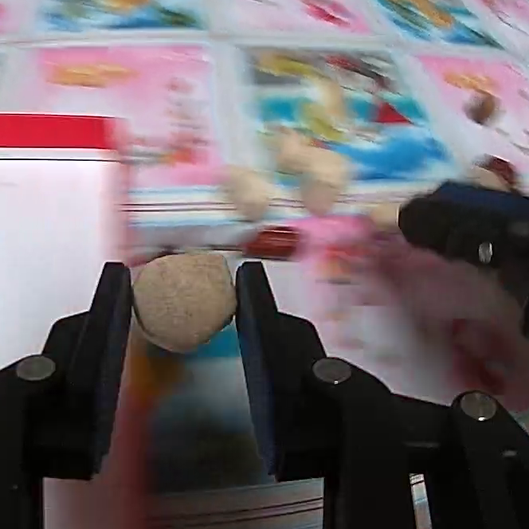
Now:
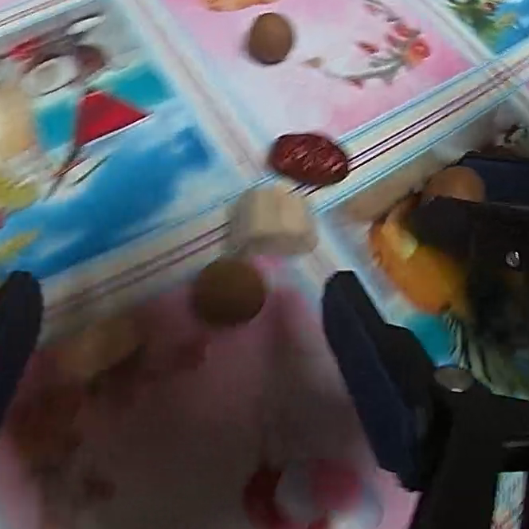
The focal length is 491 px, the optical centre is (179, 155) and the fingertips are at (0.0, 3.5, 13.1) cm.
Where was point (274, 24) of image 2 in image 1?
[482, 104]
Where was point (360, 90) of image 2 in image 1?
[526, 156]
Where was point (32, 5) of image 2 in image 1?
[339, 37]
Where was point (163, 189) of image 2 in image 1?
[416, 161]
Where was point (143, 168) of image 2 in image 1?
[407, 148]
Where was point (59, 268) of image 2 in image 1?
[358, 179]
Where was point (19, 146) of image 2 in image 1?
[337, 111]
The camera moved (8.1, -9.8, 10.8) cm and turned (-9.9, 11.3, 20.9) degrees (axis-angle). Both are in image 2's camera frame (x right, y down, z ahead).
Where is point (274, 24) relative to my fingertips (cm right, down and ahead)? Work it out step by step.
Match in image 1: (482, 104)
Lens distortion: too large to triangulate
Estimated depth ~ 20.0 cm
Right of the camera ~ 4.0 cm
Down from the camera ~ -5.6 cm
Offset = (right, down, depth) - fingertips = (4.0, -5.6, 20.0) - (0.0, 3.5, 13.1) = (4.0, -9.1, 6.9) cm
Would closing now pinch that exact spot? no
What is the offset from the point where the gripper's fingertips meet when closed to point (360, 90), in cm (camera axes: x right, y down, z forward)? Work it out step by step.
Match in image 1: (526, 156)
Lens distortion: too large to triangulate
Estimated depth ~ 20.6 cm
Right of the camera ~ 8.0 cm
Down from the camera ~ -2.9 cm
Offset = (right, down, depth) - fingertips = (8.0, -2.9, 20.6) - (0.0, 3.5, 13.1) = (8.0, -6.4, 7.5) cm
Would closing now pinch that exact spot? no
